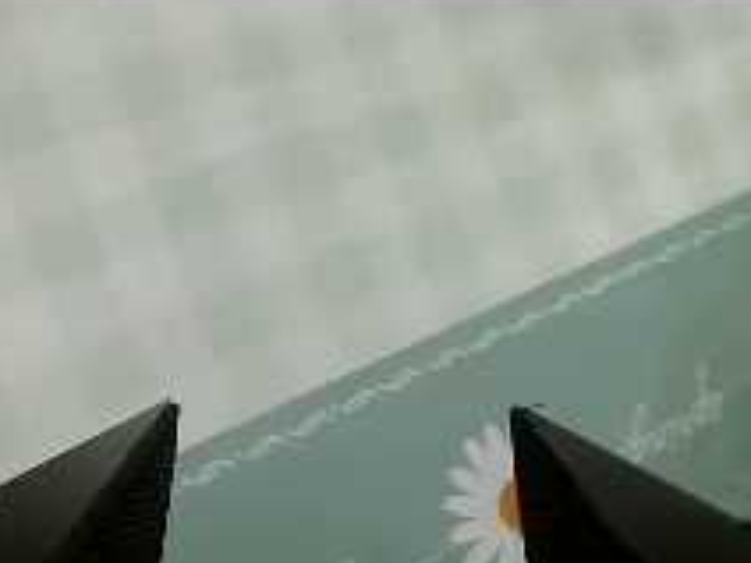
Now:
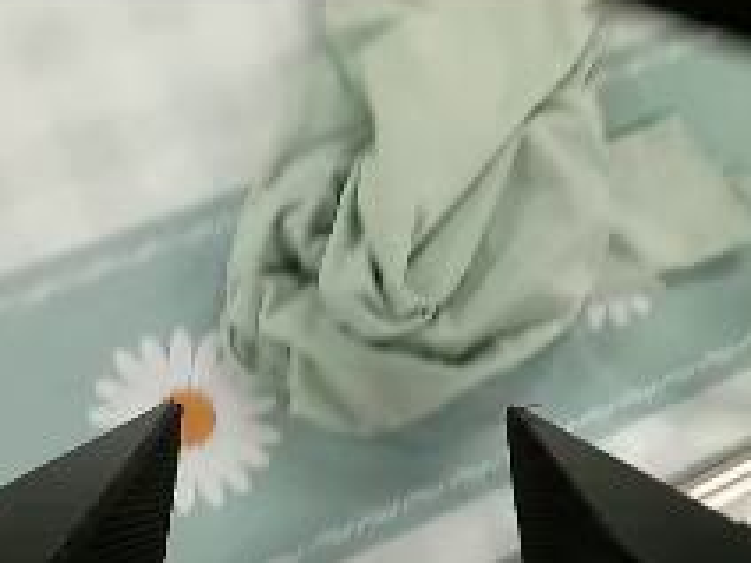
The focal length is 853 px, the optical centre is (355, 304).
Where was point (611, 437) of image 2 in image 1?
out of view
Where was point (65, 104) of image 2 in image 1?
out of view
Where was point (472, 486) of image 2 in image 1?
out of view
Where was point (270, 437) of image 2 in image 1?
out of view
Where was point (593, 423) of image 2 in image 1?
out of view
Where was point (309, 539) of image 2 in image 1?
out of view
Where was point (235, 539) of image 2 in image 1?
out of view
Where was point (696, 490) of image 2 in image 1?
out of view
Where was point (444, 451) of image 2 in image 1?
out of view
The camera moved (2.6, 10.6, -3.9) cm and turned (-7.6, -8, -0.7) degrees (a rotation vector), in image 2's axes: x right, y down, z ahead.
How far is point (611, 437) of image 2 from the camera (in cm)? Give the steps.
Same point in image 1: out of view, so can't triangulate
Depth by eye ~ 59.6 cm
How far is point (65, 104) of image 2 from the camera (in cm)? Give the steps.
Same point in image 1: out of view, so can't triangulate
Depth by eye ~ 54.1 cm
